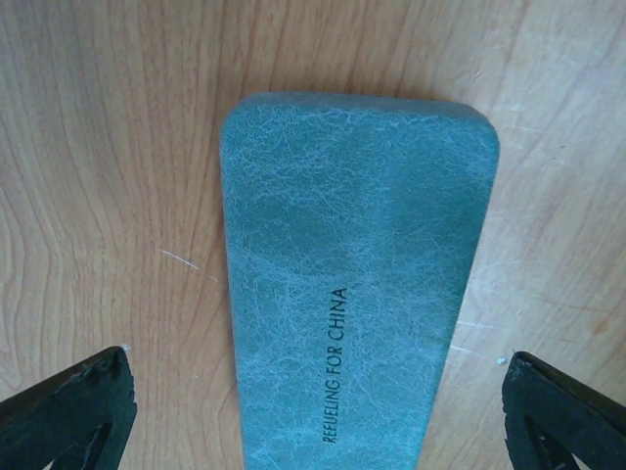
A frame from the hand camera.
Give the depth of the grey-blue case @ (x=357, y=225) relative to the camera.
94 mm
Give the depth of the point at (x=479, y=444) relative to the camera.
173 mm
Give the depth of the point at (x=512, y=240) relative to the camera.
126 mm
